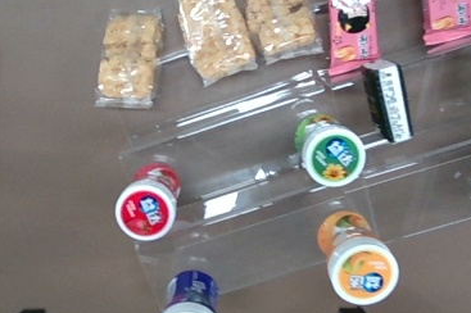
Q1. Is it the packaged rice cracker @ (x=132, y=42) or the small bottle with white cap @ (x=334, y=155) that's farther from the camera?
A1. The packaged rice cracker

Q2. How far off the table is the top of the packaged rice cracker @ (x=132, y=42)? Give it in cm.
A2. 5.6 cm

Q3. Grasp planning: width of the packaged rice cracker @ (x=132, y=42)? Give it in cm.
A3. 6.4 cm

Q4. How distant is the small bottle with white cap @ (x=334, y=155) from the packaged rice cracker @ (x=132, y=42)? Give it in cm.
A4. 26.1 cm

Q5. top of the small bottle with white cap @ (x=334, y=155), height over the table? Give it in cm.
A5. 16.6 cm

